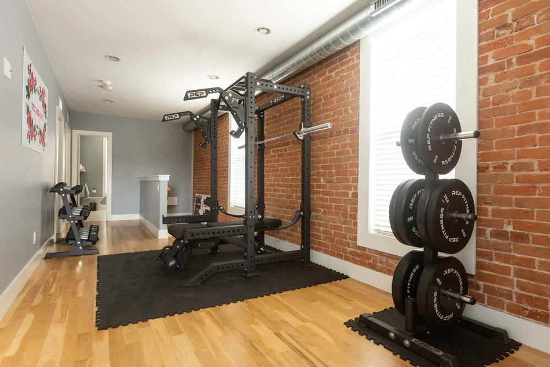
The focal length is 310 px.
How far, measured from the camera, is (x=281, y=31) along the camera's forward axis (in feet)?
11.1

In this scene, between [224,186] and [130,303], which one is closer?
[130,303]

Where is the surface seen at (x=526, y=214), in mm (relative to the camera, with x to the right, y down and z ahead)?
(1580, 197, 1918)

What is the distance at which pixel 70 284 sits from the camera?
9.71 ft

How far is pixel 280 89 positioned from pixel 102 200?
9.44 m

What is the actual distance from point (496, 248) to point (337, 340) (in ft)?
4.04

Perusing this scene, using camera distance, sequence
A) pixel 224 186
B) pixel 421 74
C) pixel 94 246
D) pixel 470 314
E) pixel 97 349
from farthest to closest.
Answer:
pixel 224 186 > pixel 94 246 > pixel 421 74 > pixel 470 314 > pixel 97 349

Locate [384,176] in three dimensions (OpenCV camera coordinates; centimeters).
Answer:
(105, -6, 294)

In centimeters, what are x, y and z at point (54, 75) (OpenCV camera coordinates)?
(-350, -172, 486)

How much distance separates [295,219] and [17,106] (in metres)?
2.85

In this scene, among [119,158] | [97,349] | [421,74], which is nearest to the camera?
[97,349]

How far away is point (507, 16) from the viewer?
79.7 inches

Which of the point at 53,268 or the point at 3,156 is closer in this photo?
the point at 3,156

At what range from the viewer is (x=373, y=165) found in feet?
9.98

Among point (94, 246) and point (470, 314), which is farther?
point (94, 246)

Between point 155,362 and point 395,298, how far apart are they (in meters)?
1.48

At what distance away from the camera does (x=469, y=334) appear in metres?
2.00

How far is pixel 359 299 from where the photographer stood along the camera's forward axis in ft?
8.71

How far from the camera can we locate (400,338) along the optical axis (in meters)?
1.87

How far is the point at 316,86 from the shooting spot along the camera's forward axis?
12.6 feet

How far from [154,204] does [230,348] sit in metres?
4.61

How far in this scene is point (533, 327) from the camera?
1858 mm

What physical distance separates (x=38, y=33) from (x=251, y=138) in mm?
2742
